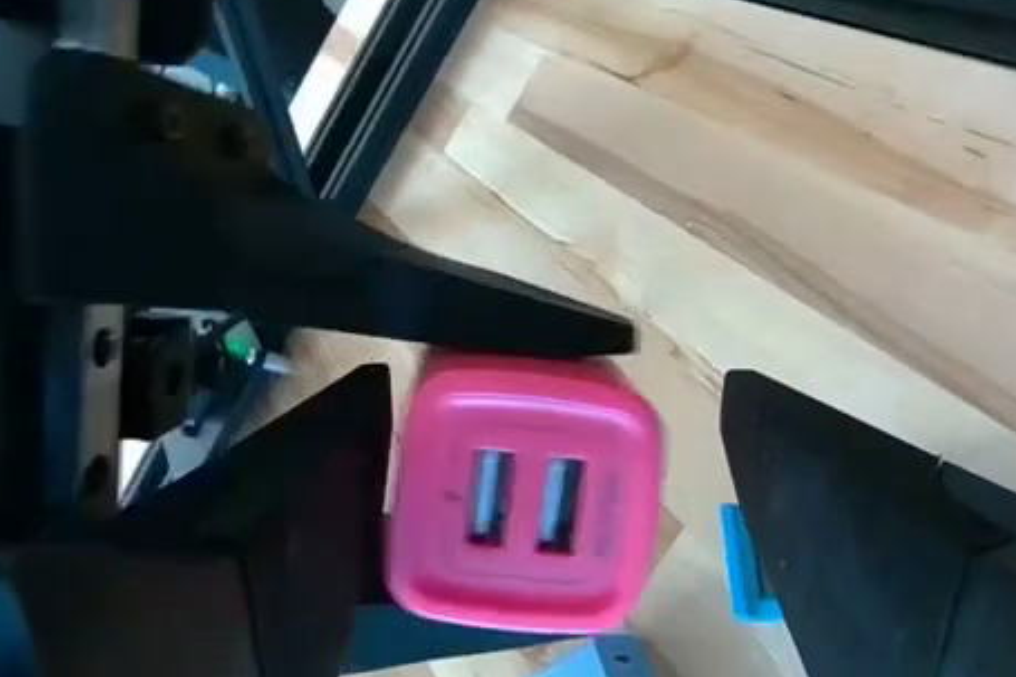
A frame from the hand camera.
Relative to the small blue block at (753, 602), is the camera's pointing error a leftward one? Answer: yes
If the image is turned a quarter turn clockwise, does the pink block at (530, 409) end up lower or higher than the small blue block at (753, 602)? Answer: higher
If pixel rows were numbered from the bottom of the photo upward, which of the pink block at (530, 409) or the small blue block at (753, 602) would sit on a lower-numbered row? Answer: the small blue block
